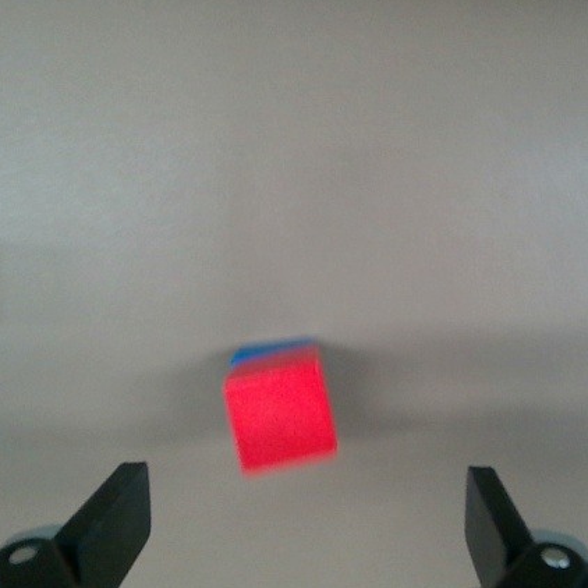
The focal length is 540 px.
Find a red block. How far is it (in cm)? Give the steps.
Pixel: (280, 410)
Opposite edges: (227, 415), (328, 393)
Apparent size = sqrt((328 - 227)**2 + (415 - 393)**2) = 103 px
Actual size ~ 5.1 cm
Distance = focal length * actual size / apparent size = 540 * 5.1 / 103 = 26.7 cm
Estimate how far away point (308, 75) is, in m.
0.35
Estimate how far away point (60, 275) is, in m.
0.35
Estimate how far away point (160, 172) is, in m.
0.35
